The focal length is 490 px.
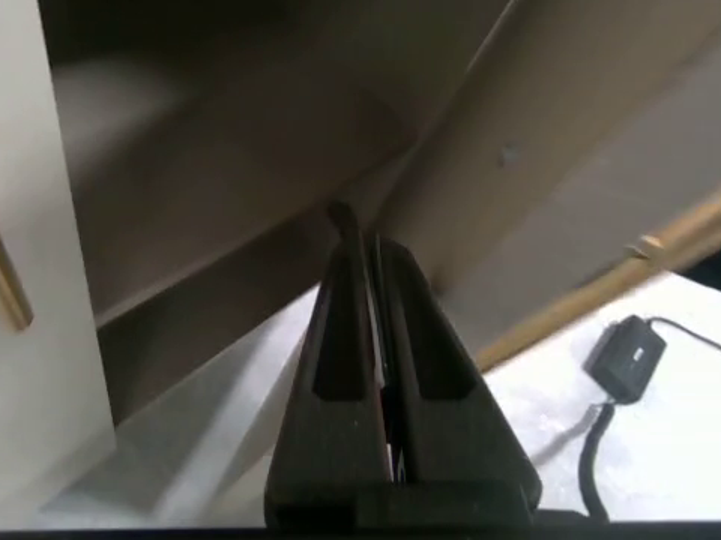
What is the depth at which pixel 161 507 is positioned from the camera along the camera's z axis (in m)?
0.62

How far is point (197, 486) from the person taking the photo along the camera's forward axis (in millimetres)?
654

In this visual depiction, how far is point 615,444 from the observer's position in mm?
972

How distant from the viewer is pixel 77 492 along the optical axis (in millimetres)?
598

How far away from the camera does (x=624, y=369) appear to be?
3.346 feet

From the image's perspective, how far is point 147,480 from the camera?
63.4 centimetres

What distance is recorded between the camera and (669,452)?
1.00 meters

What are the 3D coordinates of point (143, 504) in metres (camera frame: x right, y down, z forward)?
(-0.284, 0.307, 0.618)

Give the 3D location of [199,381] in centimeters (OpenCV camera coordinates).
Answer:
(-24.6, 17.0, 73.2)

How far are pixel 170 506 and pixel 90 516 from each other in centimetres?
9.6

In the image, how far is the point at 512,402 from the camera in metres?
0.93

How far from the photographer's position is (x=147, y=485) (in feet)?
2.07

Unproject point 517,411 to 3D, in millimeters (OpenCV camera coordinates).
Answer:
(293, 266, 929)

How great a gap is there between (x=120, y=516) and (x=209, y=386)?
0.20 m
